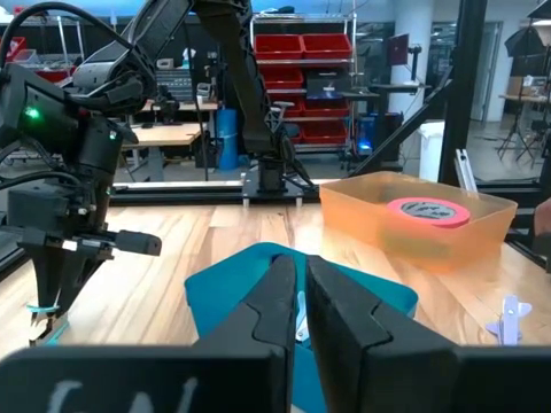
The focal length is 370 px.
Input: What is the depth value of the spot at (543, 192)? No need to be exact.
Output: 0.78 metres.
Input: does the camera sit more than 0.4 metres from the spot at (462, 170)
(yes/no)
Output: Yes.
Input: What's the straight distance from the spot at (543, 192) over to the spot at (352, 341)? No need to be exact.
Output: 0.91 metres.
Input: How much farther from the camera is the spot at (401, 132) than the spot at (55, 269)? No need to be exact.
Output: 0.38 metres.
Input: Which of the spot at (352, 341) and the spot at (293, 20) is the camera farther from?
Output: The spot at (293, 20).
Input: Tell me if the spot at (525, 272) is beyond 1.1 metres from the camera. (yes/no)
Output: No.
Input: Q: distance between the spot at (525, 272) and the spot at (293, 20)? No need to be exact.
Output: 4.12 metres.
